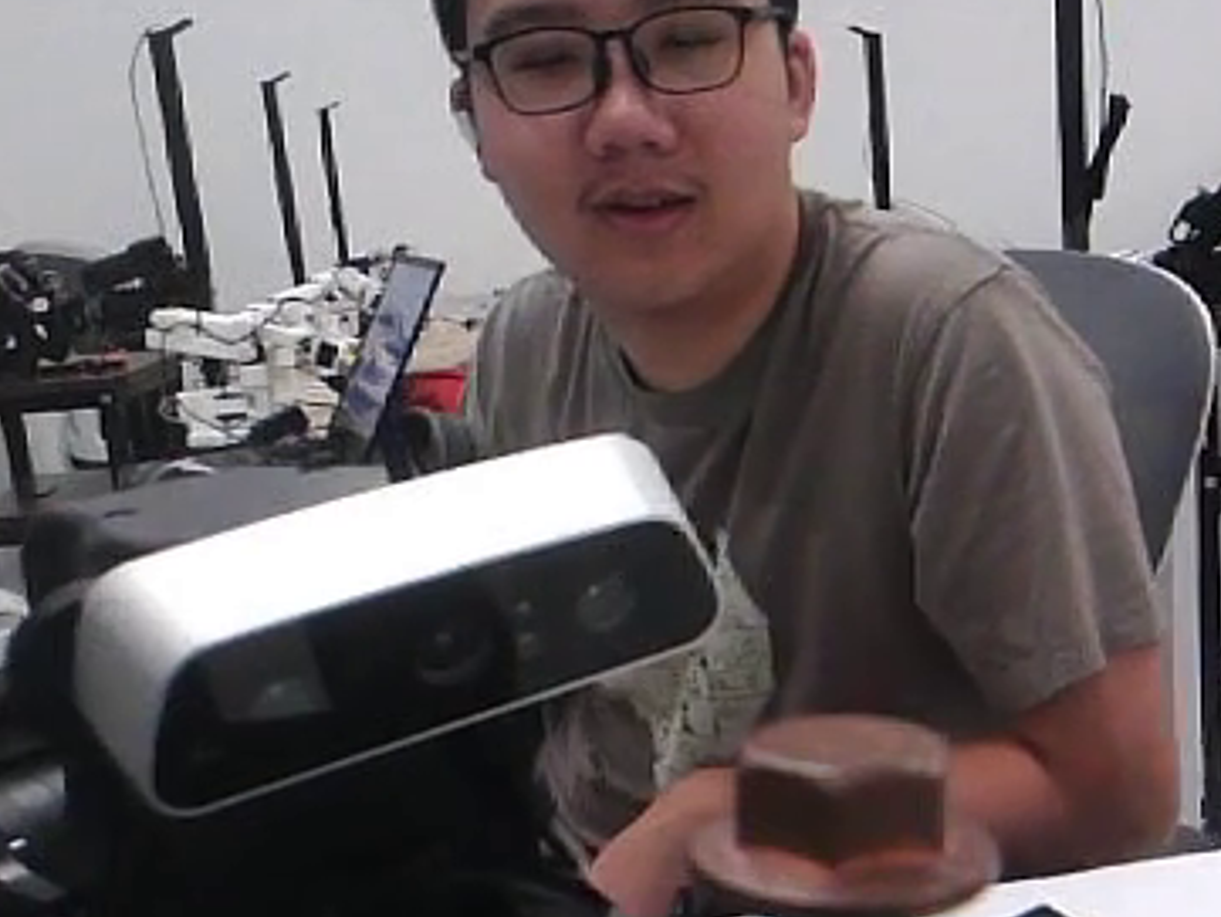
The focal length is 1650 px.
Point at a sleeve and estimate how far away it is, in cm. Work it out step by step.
Location: (1026, 539)
Edges: (969, 291), (1057, 691)
Apparent size = √((1057 − 969)² + (691 − 291)²) = 410 px
Actual size ≈ 19.3 cm
Depth = focal length × actual size / apparent size = 1650 × 19.3 / 410 = 77.7 cm
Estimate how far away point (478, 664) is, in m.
0.201
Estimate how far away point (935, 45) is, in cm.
409.2
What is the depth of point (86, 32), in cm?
389.3
